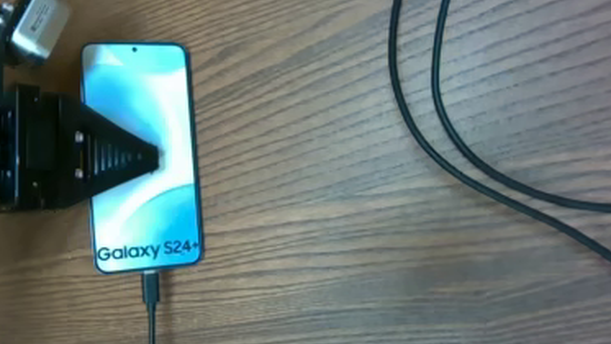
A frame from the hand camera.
Which one is more in the foreground, the point at (567, 104) or the point at (76, 54)? Reply in plain English.
Answer: Of the point at (567, 104) and the point at (76, 54), nearest the camera position is the point at (567, 104).
Distance of the point at (348, 30) from the lens? Reply in plain English.
Answer: From where the picture was taken, the point at (348, 30) is about 361 millimeters away.
How far does the camera sit from the point at (346, 161)? Reply in plain English.
Answer: The photo places the point at (346, 161) at a depth of 358 millimeters.
Report the point-to-point distance between the point at (41, 277) and the point at (439, 102). Reply in plain English.
Answer: In the real scene, the point at (41, 277) and the point at (439, 102) are separated by 328 millimeters, point to point.
Estimate depth: the point at (41, 277). Reply in plain English.
Answer: The point at (41, 277) lies at roughly 404 millimeters from the camera.
Let me know the depth of the point at (294, 48). Reply in plain English.
Answer: Looking through the camera, the point at (294, 48) is about 367 millimeters away.
Find the distance between the point at (439, 102) and the camera. Reply in plain English.
Answer: The distance between the lens and the point at (439, 102) is 345 millimeters.
